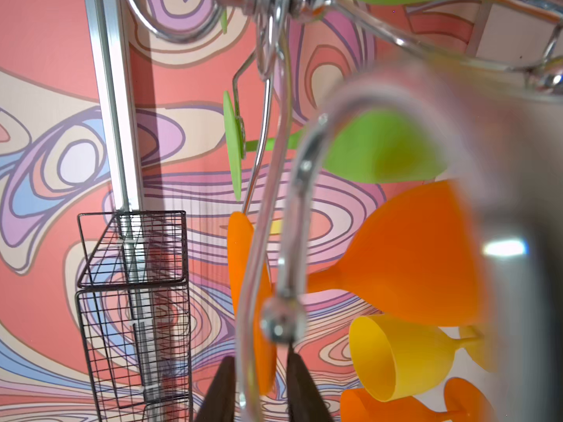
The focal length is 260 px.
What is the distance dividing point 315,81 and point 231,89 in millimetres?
115

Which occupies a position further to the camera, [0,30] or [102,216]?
[102,216]

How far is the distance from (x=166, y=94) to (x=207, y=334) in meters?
0.403

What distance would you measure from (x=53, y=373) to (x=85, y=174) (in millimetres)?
382

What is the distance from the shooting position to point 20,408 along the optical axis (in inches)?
17.75

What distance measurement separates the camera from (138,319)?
380 mm

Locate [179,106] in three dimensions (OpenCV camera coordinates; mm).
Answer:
(-136, -129, 339)

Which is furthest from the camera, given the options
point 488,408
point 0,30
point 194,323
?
point 194,323

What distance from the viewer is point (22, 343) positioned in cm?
40.6

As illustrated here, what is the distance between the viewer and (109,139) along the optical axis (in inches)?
11.38

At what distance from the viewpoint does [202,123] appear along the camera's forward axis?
13.95 inches

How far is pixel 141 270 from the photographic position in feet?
1.168

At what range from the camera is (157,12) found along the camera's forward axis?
0.970ft

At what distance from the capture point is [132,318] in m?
0.379

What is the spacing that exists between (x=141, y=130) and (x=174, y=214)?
0.115m

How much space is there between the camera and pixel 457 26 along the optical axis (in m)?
0.390

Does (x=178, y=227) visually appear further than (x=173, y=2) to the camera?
Yes

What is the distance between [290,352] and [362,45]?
388 mm

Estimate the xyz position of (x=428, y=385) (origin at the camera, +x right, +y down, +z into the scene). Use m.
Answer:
(0.150, 0.170, 0.283)

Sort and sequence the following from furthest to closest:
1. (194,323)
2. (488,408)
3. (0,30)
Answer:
(194,323) > (488,408) > (0,30)

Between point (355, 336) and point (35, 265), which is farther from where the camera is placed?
point (35, 265)

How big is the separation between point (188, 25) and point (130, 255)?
284 mm

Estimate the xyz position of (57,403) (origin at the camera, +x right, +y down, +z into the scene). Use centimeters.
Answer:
(-44.3, 35.7, 46.8)
